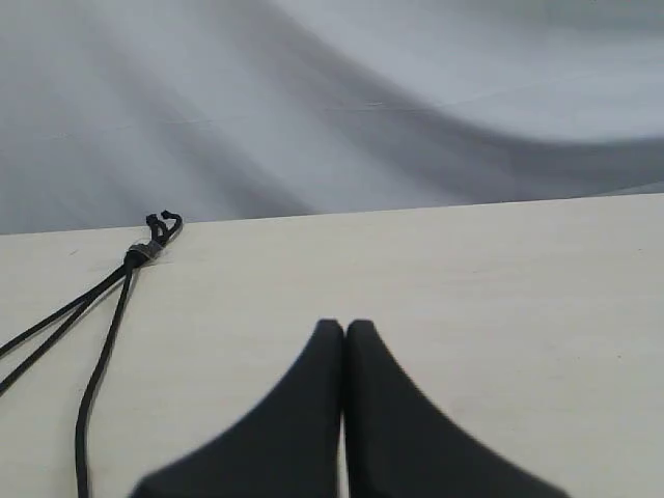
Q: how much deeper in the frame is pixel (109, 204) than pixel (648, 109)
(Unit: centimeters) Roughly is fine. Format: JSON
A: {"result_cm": 18}
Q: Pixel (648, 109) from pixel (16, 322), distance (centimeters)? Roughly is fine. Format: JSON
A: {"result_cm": 95}
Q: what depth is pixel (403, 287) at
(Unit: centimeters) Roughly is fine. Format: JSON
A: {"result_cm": 53}
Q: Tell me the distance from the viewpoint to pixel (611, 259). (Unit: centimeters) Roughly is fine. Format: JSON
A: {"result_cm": 54}
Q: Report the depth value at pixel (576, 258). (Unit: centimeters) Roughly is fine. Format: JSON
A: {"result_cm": 54}
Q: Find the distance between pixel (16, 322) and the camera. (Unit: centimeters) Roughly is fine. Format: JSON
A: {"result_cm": 55}
